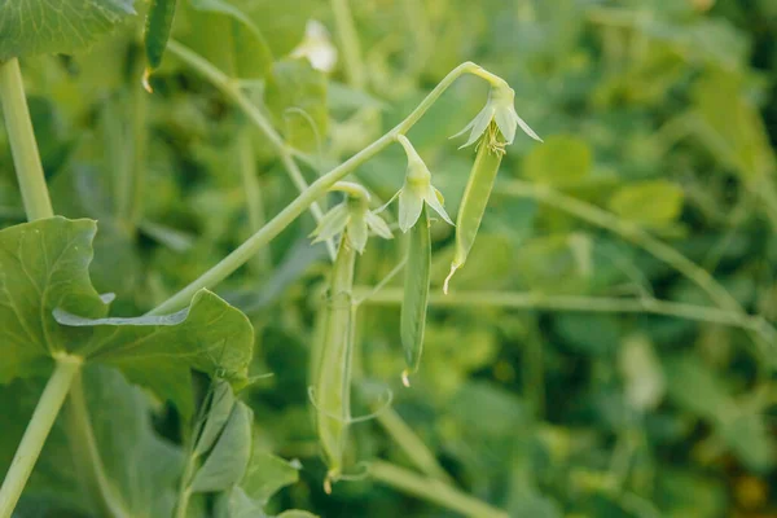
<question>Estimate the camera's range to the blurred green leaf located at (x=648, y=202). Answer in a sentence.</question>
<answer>The z-distance from the camera to the blurred green leaf located at (x=648, y=202) is 20.5 inches.</answer>
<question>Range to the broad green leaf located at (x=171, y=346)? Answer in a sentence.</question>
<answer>The photo places the broad green leaf located at (x=171, y=346) at a depth of 11.3 inches.</answer>
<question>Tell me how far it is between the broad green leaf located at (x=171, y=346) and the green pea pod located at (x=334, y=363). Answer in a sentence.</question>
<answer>Between the broad green leaf located at (x=171, y=346) and the green pea pod located at (x=334, y=363), the distance is 1.5 inches.</answer>
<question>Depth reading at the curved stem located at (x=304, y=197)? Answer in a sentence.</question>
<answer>From the lens, the curved stem located at (x=304, y=197) is about 10.5 inches away.</answer>
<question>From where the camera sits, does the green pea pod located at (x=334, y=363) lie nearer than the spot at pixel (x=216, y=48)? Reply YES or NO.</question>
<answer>YES.</answer>
